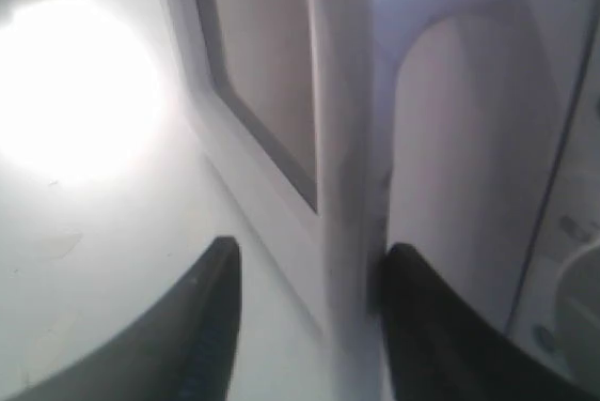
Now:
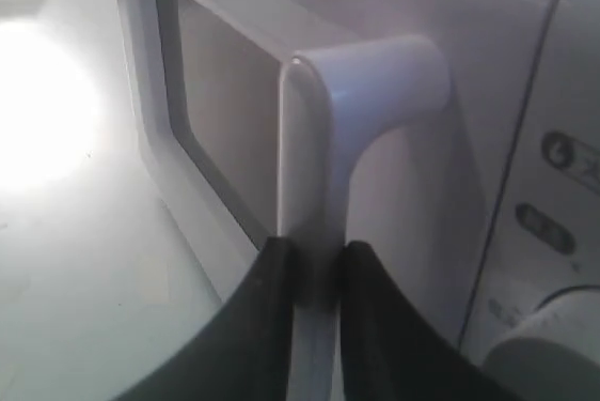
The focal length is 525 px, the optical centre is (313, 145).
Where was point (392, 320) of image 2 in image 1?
on the gripper
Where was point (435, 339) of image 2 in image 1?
on the gripper
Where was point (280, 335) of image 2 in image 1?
on the gripper
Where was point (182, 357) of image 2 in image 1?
on the gripper
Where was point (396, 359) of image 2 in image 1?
on the gripper
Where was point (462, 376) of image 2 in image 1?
on the gripper
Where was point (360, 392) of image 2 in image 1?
on the gripper
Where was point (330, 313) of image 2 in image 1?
moved
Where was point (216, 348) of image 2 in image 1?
on the gripper
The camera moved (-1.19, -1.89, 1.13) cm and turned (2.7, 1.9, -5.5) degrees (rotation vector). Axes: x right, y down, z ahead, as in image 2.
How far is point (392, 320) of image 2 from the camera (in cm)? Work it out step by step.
Match in image 1: it moves with the camera, so can't triangulate
Depth by eye ~ 8.5 cm
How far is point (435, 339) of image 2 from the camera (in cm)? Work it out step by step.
Match in image 1: it moves with the camera, so can't triangulate
Depth by eye ~ 8.0 cm
